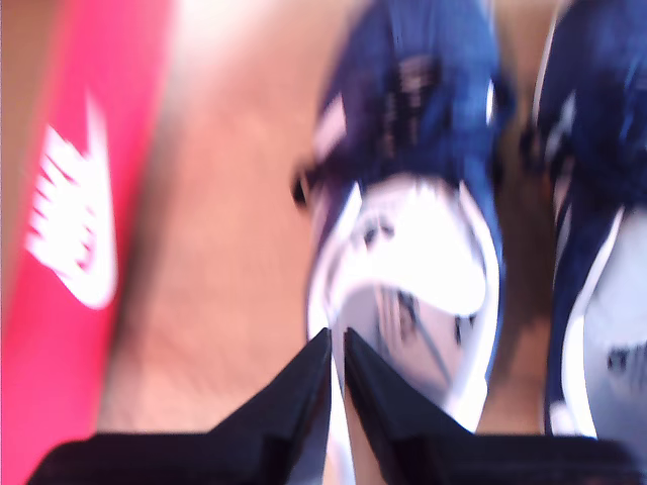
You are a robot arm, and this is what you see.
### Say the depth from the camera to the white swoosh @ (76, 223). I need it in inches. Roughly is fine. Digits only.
10

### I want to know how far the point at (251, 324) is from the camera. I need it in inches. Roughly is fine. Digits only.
11

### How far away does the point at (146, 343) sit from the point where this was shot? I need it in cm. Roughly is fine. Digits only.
29

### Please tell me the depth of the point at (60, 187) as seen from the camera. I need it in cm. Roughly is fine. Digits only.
23

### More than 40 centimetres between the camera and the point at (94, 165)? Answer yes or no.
no

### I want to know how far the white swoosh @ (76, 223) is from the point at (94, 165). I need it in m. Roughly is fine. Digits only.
0.03

